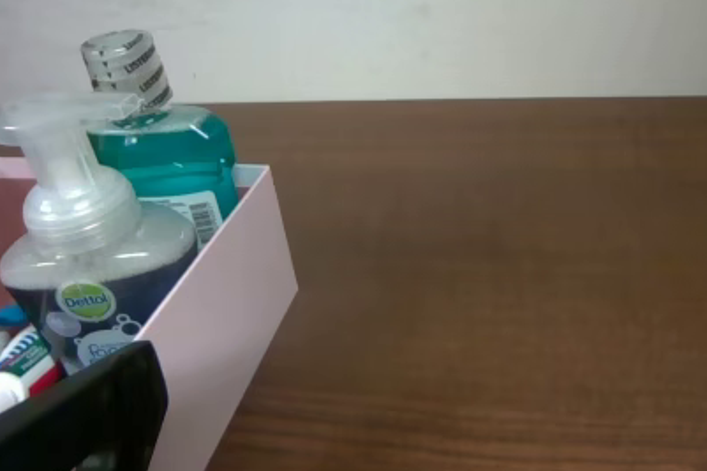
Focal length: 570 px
Input: What's the distance from the claw tips to the teal mouthwash bottle near x=170, y=149? (Unit: centimetres) Answer in JSON.
Output: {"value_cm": 22.7}
